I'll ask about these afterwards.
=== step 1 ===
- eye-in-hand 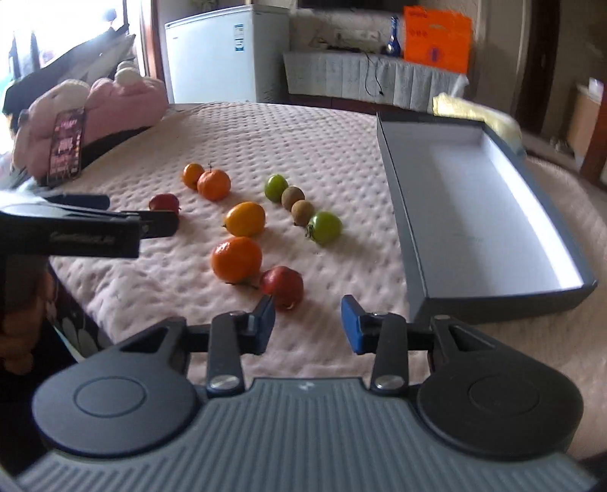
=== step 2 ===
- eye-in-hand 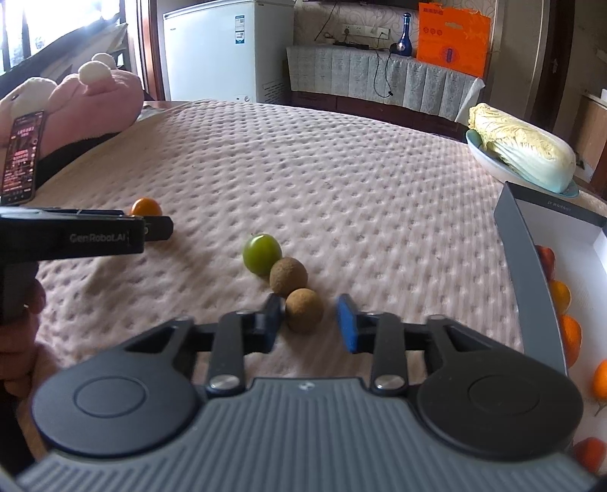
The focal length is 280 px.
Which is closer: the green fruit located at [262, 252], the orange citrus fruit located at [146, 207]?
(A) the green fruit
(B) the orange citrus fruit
A
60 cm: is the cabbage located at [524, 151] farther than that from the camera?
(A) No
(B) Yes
A
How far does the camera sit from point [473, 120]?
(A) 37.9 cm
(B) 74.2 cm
A
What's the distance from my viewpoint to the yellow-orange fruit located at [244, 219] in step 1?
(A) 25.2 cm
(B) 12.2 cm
A
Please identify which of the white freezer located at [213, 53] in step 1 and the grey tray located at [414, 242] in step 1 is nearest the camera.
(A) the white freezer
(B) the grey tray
B
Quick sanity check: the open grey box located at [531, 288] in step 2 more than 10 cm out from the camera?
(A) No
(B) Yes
B
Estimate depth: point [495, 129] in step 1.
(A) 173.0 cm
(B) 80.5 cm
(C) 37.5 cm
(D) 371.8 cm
C
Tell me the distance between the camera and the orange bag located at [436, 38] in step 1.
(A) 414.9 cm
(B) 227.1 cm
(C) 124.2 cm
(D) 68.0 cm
C
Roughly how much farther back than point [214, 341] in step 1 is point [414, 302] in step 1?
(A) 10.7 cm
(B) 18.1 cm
A
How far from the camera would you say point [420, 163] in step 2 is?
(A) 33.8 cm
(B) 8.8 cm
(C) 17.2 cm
A
